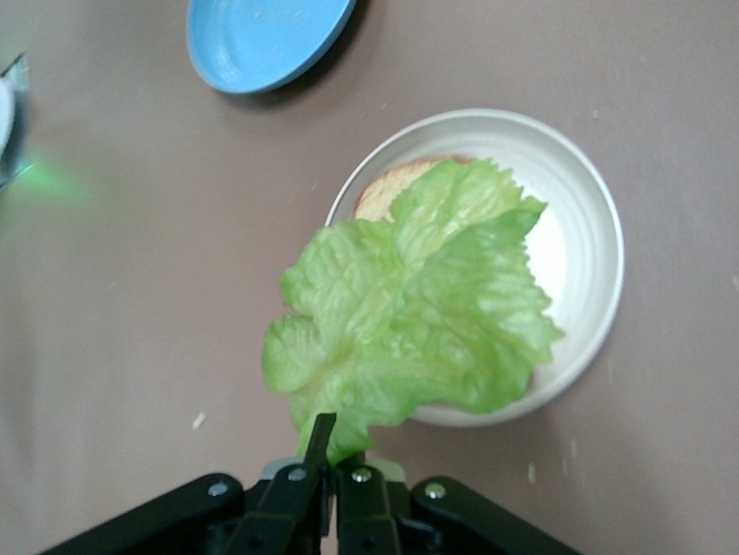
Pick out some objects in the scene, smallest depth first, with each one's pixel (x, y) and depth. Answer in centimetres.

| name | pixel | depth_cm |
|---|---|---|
| white plate | [575, 249] | 26.5 |
| bread slice | [374, 201] | 31.4 |
| blue plate | [240, 46] | 41.7 |

